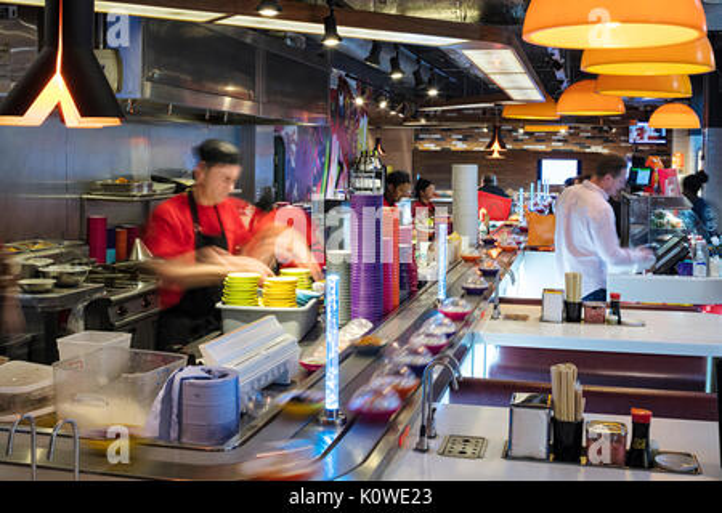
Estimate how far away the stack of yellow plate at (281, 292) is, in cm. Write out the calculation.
Opposite edges: (261, 292), (296, 292)
Real size ~ 12.0 cm
Size in the image = 296 - 261 = 35 px
Focal length ~ 830 px
Distance from the camera = focal length * real size / size in the image = 830 * 12.0 / 35 = 284.6 cm
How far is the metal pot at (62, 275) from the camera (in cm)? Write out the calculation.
Opposite edges: (40, 270), (90, 270)
Real size ~ 26.4 cm
Size in the image = 90 - 40 = 50 px
Distance from the camera = focal length * real size / size in the image = 830 * 26.4 / 50 = 438.2 cm
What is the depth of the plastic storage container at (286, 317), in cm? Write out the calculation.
Opposite edges: (221, 324), (317, 319)
Real size ~ 33.2 cm
Size in the image = sqrt((317 - 221)**2 + (324 - 319)**2) = 96 px
Distance from the camera = focal length * real size / size in the image = 830 * 33.2 / 96 = 287.0 cm
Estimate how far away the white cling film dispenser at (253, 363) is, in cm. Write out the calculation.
Opposite edges: (203, 364), (277, 319)
Real size ~ 22.9 cm
Size in the image = sqrt((277 - 203)**2 + (364 - 319)**2) = 87 px
Distance from the camera = focal length * real size / size in the image = 830 * 22.9 / 87 = 218.5 cm
